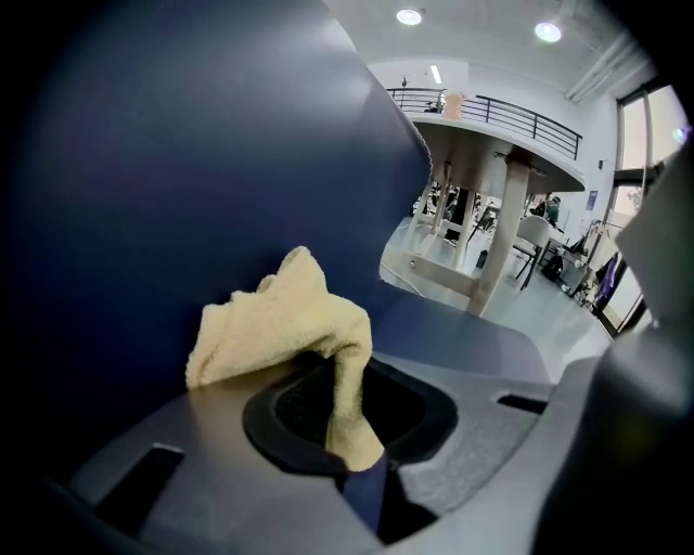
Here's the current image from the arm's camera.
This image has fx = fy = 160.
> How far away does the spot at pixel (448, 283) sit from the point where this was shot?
The camera is 37.1 cm from the spot at pixel (448, 283).
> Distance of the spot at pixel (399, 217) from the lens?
I'd say 24.9 cm.
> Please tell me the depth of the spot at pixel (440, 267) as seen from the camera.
About 37.2 cm from the camera.
